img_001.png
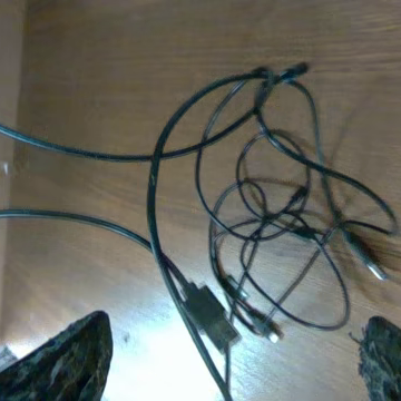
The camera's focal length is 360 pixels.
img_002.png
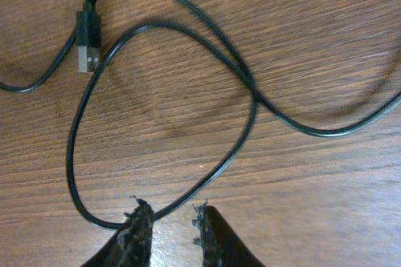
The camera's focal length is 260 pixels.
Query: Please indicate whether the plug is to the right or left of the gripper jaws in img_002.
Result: left
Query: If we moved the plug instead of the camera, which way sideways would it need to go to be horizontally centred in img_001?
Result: left
